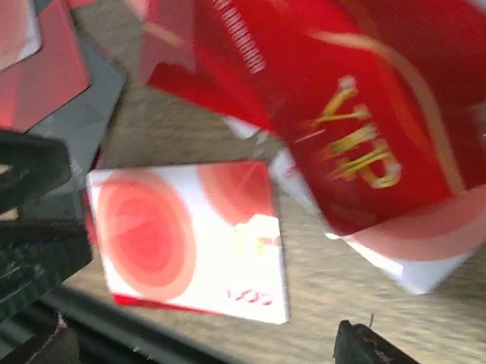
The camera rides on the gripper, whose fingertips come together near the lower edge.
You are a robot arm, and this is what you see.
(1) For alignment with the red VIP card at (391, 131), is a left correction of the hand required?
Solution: no
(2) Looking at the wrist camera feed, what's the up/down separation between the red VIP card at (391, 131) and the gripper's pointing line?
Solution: up by 4.1 cm
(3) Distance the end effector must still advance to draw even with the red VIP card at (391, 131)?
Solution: 3.1 cm
